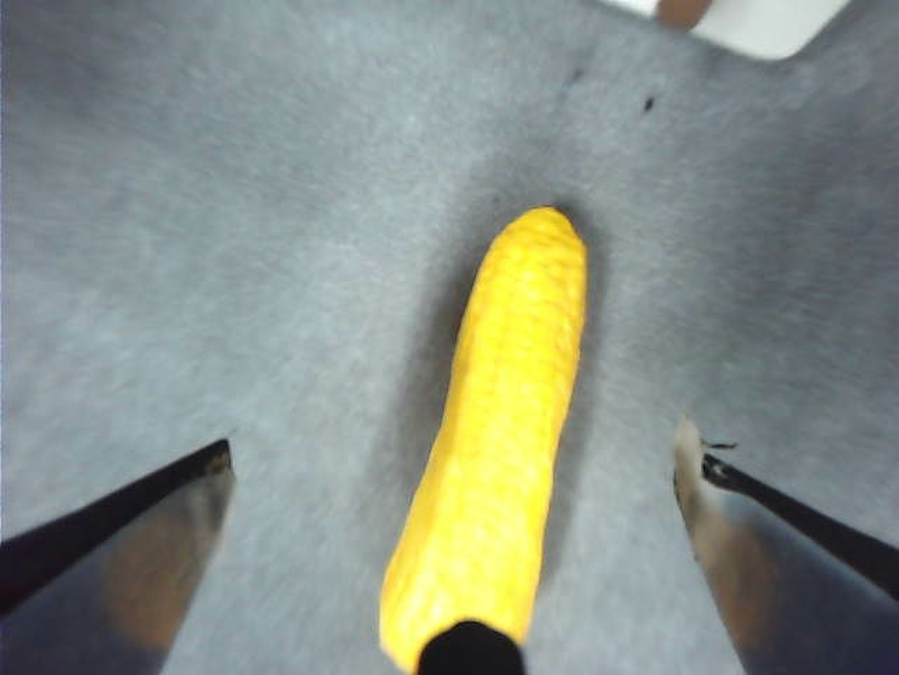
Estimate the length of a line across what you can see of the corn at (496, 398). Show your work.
Actual size ≈ 11.5 cm
Opposite edges: (452, 623), (535, 208)
Size in pixels = √((535 - 452)² + (623 - 208)²) = 423 px
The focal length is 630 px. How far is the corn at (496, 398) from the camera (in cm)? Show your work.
Distance from the camera = focal length × actual size / size in pixels = 630 × 11.5 / 423 = 17.1 cm
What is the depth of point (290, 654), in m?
0.207
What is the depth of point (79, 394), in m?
0.212
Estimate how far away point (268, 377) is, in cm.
20.9
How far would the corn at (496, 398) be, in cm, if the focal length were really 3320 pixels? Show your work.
Distance from the camera = focal length × actual size / size in pixels = 3320 × 11.5 / 423 = 90.3 cm
